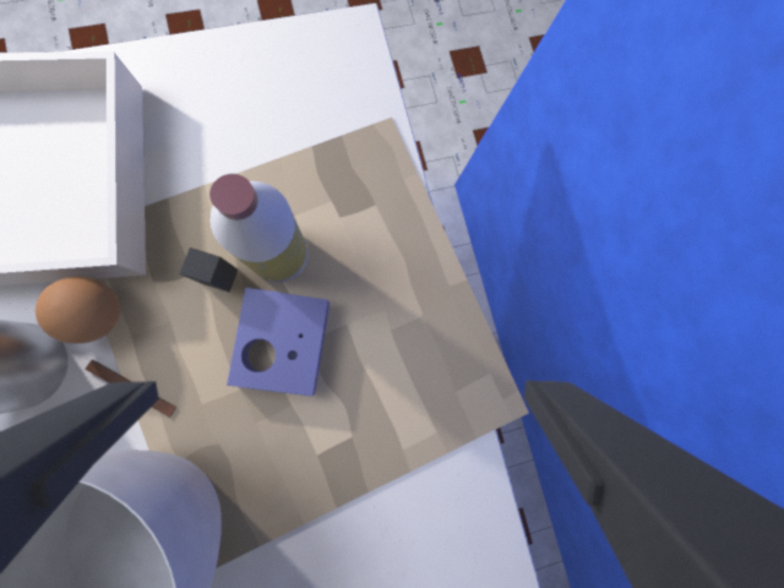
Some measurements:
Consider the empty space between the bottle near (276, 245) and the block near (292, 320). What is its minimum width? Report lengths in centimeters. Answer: 1.4
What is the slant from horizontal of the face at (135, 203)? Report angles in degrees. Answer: 90
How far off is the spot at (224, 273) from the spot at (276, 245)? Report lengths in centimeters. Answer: 11.5
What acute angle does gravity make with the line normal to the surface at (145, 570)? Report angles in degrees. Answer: 0
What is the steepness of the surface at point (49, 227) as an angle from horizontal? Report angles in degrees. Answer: 0
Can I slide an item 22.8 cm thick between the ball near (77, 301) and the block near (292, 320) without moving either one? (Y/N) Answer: N
